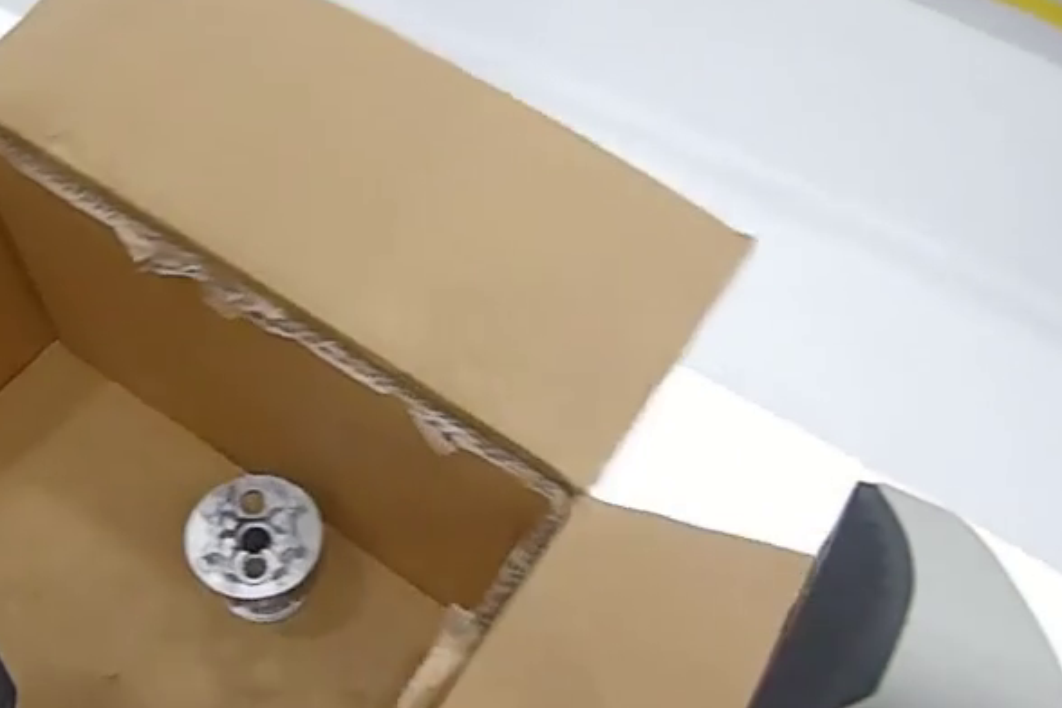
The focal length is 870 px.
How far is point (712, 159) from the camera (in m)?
1.556
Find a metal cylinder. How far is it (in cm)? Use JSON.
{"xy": [250, 540], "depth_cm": 38.2}
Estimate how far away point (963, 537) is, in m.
0.090
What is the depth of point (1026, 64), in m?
1.753
